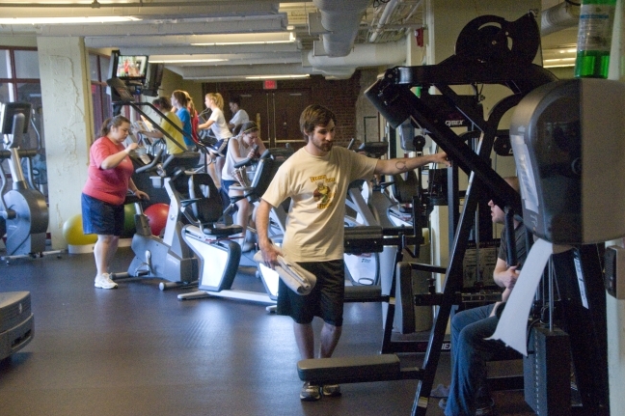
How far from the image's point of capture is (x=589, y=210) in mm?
1554

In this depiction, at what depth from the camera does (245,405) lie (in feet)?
11.7

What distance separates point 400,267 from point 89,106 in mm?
7242

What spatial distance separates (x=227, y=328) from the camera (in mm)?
5081

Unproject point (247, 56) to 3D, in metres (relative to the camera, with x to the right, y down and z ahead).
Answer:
(-1.11, -2.58, 12.22)

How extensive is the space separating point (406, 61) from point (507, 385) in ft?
26.5

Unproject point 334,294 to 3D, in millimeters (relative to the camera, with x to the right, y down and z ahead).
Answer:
(107, 429, 3543)

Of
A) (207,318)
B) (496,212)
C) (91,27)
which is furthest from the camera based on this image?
(91,27)

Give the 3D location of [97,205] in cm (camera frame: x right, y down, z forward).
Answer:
(-191, -3, 639)

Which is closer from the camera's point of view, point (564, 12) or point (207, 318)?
point (207, 318)

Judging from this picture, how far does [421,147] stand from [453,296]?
0.84 m

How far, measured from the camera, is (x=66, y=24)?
27.4 feet

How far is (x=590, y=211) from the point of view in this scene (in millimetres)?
1555

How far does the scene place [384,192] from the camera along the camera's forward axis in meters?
7.25

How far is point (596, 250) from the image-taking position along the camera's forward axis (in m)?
1.89

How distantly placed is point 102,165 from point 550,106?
17.2 feet

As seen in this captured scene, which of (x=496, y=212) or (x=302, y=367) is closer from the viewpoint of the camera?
(x=302, y=367)

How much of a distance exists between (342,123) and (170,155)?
11445 millimetres

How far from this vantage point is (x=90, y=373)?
4.14 m

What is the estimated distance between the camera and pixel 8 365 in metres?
4.34

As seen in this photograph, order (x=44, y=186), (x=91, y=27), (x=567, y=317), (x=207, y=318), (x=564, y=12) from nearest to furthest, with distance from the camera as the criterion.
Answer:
(x=567, y=317) → (x=207, y=318) → (x=564, y=12) → (x=91, y=27) → (x=44, y=186)

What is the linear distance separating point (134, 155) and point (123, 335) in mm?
2252

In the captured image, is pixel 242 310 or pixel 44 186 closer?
pixel 242 310
